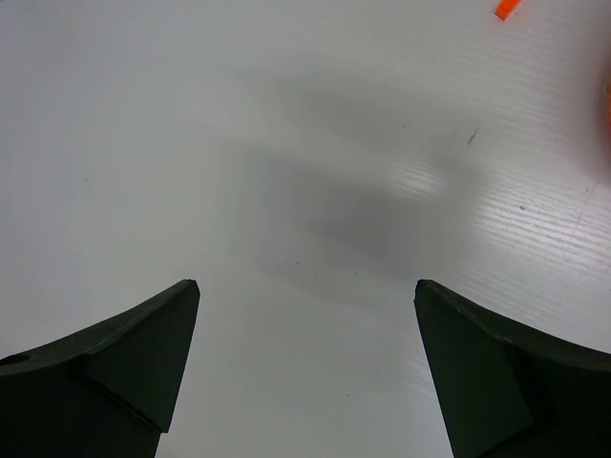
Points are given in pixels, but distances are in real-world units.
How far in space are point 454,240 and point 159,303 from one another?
210 millimetres

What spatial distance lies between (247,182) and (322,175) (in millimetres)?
64

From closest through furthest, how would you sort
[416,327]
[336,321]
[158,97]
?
[416,327] < [336,321] < [158,97]

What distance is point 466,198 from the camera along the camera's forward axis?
0.844ft

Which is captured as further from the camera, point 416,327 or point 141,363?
point 416,327

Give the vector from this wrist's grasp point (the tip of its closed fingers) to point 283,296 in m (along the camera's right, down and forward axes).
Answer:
(-0.022, 0.031, 0.166)

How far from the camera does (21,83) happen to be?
14.82 inches

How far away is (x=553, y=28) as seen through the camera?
0.743 feet

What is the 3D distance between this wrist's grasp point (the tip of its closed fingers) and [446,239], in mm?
153

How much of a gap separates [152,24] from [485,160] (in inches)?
11.48

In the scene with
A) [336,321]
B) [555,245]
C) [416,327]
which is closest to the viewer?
[555,245]

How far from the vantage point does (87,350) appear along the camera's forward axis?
0.079 metres

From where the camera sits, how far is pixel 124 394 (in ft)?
0.293

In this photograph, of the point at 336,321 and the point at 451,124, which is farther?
the point at 336,321

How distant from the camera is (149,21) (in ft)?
1.042

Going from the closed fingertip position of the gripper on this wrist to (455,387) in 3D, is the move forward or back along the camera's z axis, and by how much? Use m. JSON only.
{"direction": "back", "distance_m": 0.041}

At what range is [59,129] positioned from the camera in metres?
0.369

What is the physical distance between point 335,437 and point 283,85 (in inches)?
11.56

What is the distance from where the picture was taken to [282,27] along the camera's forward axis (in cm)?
28.1

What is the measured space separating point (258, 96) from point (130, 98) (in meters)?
0.129

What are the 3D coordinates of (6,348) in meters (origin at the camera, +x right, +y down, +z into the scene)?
(-0.371, 0.140, 0.450)

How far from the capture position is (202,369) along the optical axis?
13.99 inches

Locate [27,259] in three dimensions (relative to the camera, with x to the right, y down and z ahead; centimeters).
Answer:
(-31.8, 2.8, 41.4)

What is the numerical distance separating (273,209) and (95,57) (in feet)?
0.731

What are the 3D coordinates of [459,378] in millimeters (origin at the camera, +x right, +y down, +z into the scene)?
(42, 41, 106)

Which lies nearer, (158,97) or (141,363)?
(141,363)

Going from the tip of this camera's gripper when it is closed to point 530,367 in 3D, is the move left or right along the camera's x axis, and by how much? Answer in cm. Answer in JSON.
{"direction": "right", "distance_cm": 4.5}
